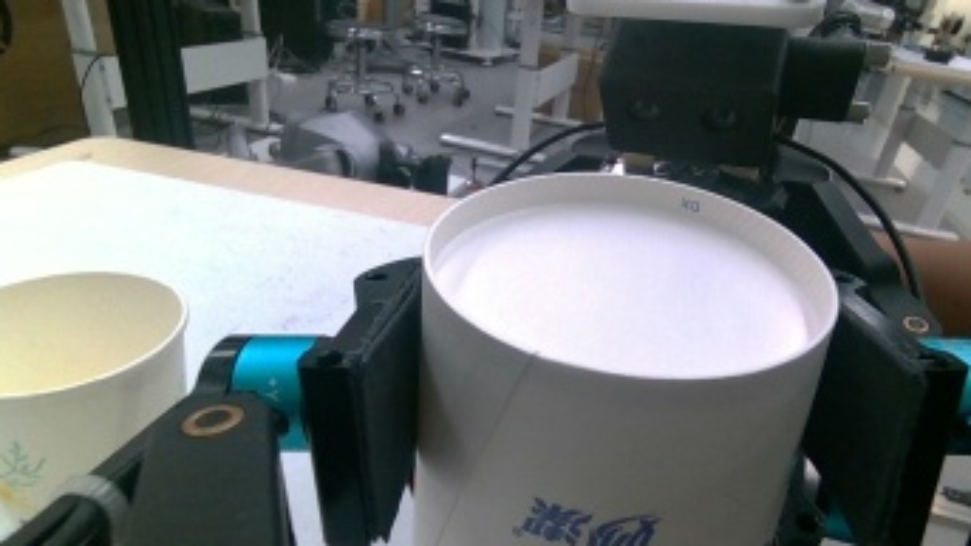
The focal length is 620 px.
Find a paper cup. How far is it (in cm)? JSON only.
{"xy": [632, 304], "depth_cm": 8.5}
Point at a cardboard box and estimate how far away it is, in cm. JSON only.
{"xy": [15, 106], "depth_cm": 200.5}
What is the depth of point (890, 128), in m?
3.378
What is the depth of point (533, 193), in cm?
10.9
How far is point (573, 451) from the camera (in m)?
0.073
